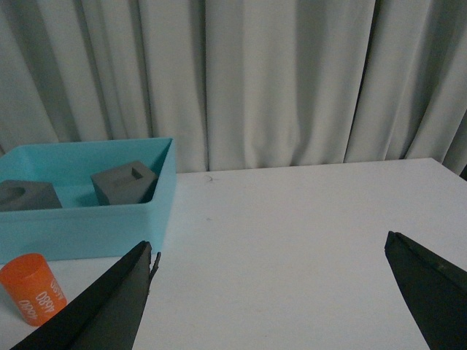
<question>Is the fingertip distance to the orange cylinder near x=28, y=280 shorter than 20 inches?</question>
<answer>yes</answer>
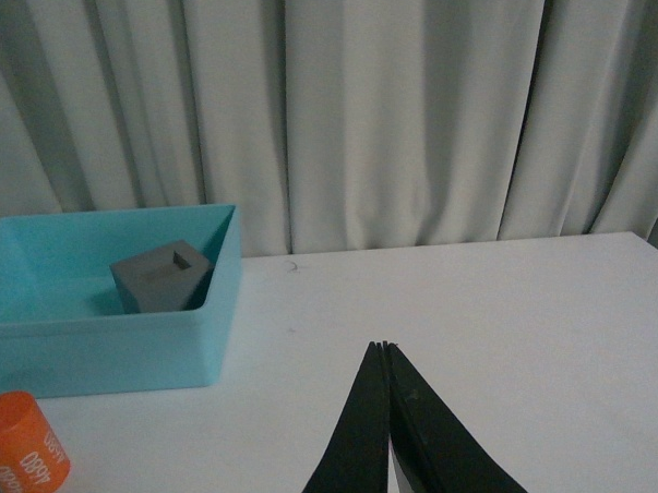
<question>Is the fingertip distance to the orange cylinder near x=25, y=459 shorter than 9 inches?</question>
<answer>no</answer>
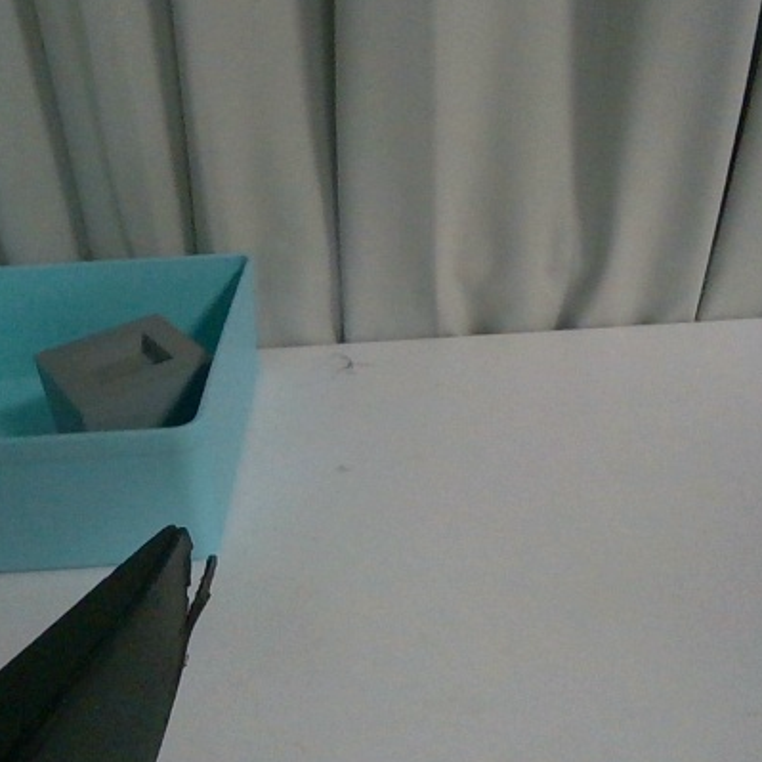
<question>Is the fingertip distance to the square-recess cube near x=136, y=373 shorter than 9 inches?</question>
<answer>no</answer>
